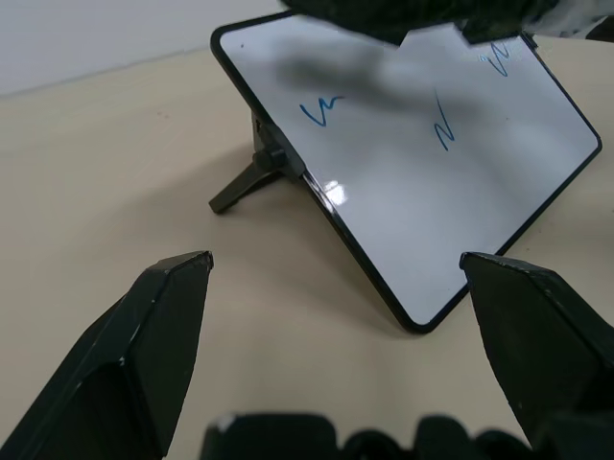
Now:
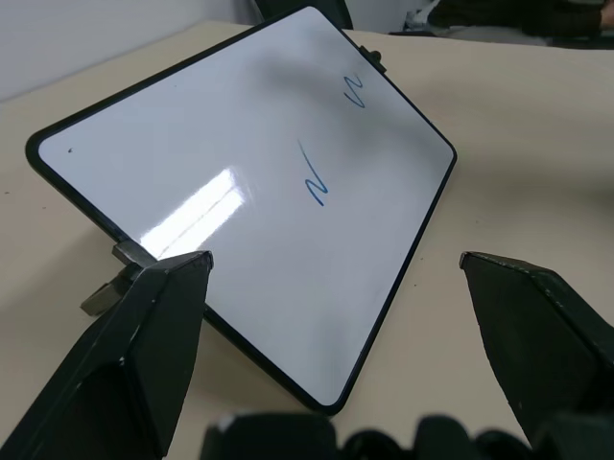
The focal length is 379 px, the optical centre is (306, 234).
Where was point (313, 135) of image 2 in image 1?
[450, 88]
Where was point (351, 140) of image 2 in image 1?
[487, 102]
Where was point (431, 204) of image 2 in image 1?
[561, 184]
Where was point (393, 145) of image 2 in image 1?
[531, 118]
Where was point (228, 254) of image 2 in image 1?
[353, 164]
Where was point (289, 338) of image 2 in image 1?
[393, 253]
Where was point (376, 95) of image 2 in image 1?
[521, 68]
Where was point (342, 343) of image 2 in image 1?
[442, 276]
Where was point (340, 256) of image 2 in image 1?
[455, 200]
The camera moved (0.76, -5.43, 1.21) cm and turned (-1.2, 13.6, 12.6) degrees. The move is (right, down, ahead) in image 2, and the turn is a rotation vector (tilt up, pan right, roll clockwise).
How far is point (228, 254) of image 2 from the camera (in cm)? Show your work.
Same point in image 1: (353, 164)
Lens distortion: small
With the camera's turn undone = (353, 164) rotated by (1.2, -13.6, -12.6) degrees = (246, 157)
Parallax in y = 157 - 254 = -97 px
Pixels from centre = 157 - 234 = -77 px
Depth = (focal length · move down - pixels from centre · move ahead) / parallax = (379 · (-5.43) - (-77) · 1.21) / (-97) = (-2057.97 - (-93.17)) / (-97) = -1964.8 / (-97) = 20.3 cm
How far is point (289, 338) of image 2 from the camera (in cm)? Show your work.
Same point in image 1: (393, 253)
Lens distortion: small
With the camera's turn undone = (393, 253) rotated by (1.2, -13.6, -12.6) degrees = (303, 235)
Parallax in y = 235 - 338 = -103 px
Pixels from centre = 235 - 234 = 1 px
Depth = (focal length · move down - pixels from centre · move ahead) / parallax = (379 · (-5.43) - 1 · 1.21) / (-103) = (-2057.97 - 1.21) / (-103) = -2059.18 / (-103) = 20.0 cm
